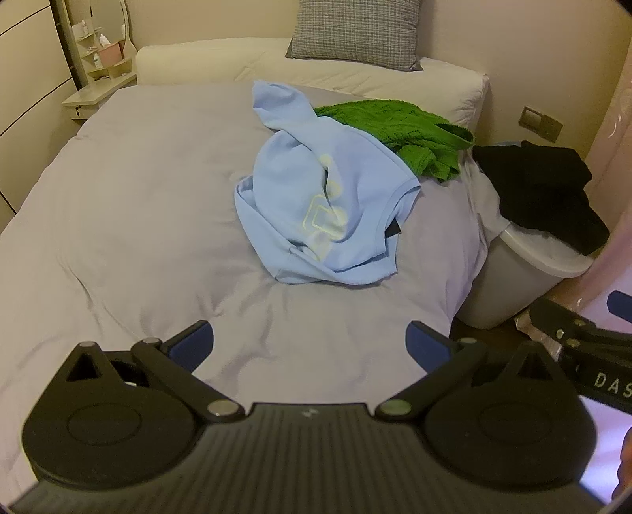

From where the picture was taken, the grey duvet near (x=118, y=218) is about 0.574 meters away.
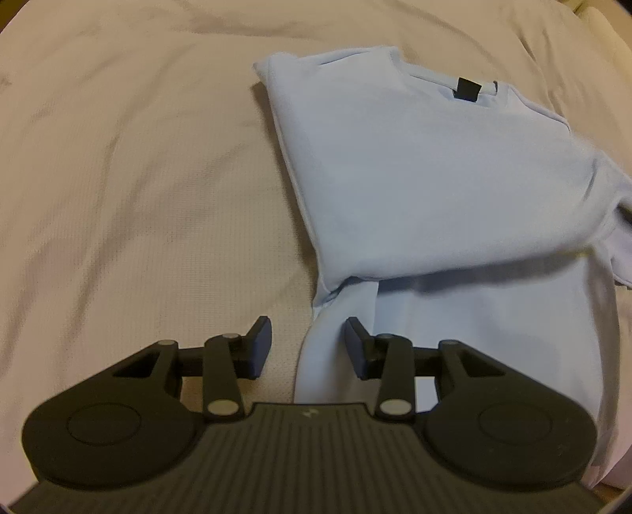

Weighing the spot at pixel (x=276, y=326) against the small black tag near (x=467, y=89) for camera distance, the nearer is the spot at pixel (x=276, y=326).
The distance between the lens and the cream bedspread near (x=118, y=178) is 0.181 meters.
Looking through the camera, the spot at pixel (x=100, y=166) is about 0.181 meters away.
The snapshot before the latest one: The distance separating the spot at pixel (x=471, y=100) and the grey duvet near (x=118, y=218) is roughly 1.013 meters.
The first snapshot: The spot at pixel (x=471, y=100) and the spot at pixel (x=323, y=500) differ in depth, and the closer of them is the spot at pixel (x=323, y=500).
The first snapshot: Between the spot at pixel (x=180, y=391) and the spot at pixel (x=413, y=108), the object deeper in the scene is the spot at pixel (x=413, y=108).
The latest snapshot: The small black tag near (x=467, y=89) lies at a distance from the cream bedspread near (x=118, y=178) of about 0.361 meters.
